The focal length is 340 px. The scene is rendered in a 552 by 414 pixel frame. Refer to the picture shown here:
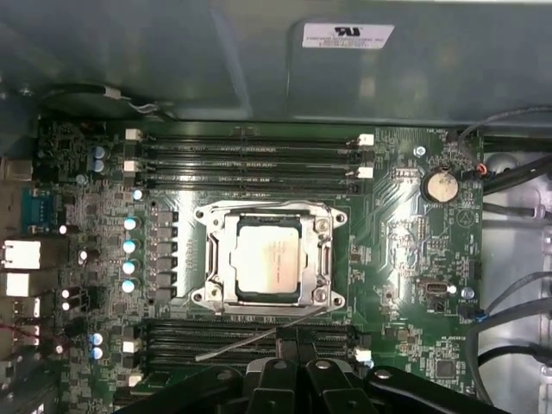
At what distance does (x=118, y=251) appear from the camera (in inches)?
9.24

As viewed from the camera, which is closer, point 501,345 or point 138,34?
point 138,34

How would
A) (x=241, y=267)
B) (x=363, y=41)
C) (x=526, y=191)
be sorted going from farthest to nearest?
(x=526, y=191), (x=241, y=267), (x=363, y=41)

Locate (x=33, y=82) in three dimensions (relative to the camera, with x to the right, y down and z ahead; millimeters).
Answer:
(-126, -67, 174)

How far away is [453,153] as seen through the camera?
0.232 m

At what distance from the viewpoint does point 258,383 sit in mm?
108

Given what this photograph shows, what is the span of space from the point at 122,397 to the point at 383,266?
19.5cm

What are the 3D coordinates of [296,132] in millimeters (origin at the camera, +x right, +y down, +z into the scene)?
(14, -54, 232)

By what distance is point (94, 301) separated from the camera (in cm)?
23.3

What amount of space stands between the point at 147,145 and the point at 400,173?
17.3cm

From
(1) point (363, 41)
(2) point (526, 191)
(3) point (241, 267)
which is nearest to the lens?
(1) point (363, 41)

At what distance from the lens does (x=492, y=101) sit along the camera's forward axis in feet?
0.601

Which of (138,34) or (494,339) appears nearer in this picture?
(138,34)

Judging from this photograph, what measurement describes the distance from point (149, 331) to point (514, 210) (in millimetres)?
271

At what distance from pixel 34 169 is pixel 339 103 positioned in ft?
0.633

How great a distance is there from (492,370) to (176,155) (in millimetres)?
273

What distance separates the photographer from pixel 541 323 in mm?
244

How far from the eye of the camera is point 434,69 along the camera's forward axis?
5.75 inches

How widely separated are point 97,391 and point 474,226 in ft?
0.933

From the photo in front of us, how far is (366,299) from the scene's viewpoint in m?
0.233

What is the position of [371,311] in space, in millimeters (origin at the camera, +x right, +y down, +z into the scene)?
(65, 69, 233)

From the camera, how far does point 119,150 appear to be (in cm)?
23.5

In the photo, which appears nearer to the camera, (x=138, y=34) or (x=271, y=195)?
(x=138, y=34)
